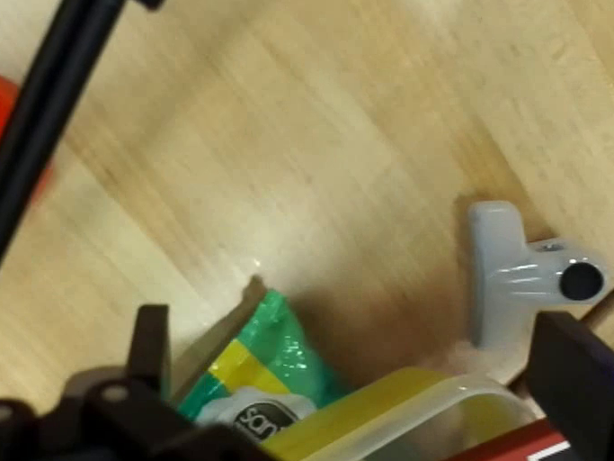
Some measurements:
Looking at this photo, what's the depth of the spot at pixel (336, 241)?
Answer: 14.4 inches.
The spot at pixel (550, 261) is it farther from camera than the spot at pixel (6, 362)?
Answer: Yes.
How far off is the spot at pixel (367, 157) from whoever took this picture?
Answer: 14.3 inches.
Can you tell how far the spot at pixel (76, 197) is from the camera?
Answer: 12.4 inches.
Which of the spot at pixel (564, 87) and the spot at pixel (181, 22) is the camera farther from?
Answer: The spot at pixel (564, 87).
